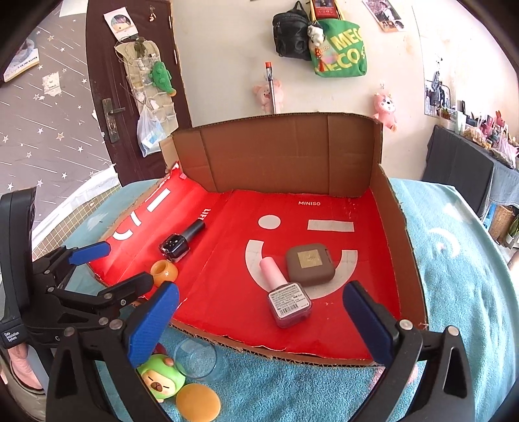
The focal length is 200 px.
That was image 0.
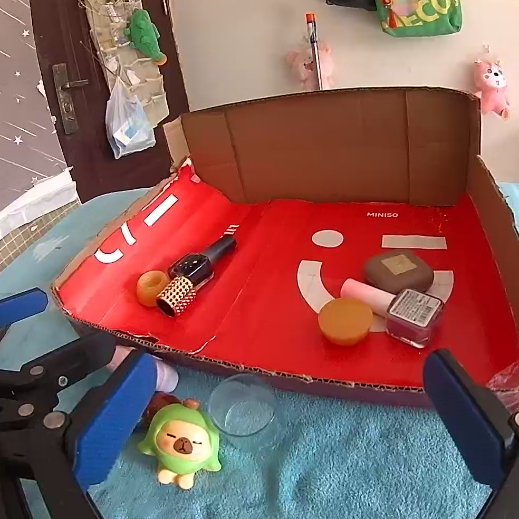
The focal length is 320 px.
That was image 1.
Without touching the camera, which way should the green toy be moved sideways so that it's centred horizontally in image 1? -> Right
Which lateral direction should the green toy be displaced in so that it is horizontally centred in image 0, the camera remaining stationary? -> Right
